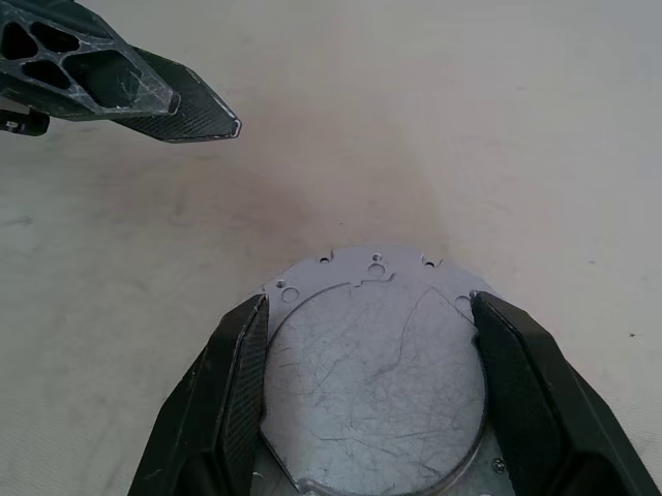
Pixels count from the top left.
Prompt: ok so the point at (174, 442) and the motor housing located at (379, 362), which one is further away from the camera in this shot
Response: The motor housing located at (379, 362).

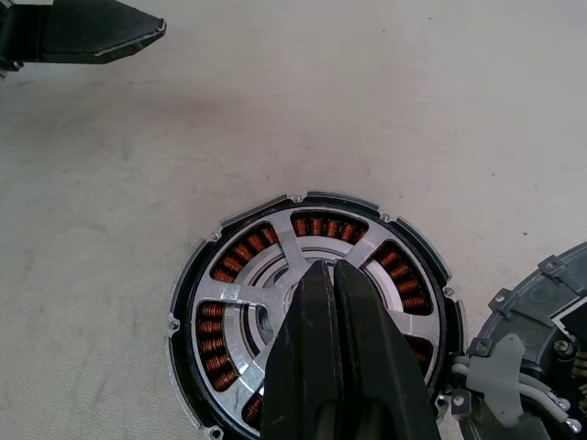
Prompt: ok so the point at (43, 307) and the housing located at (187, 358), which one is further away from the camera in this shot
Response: The point at (43, 307).

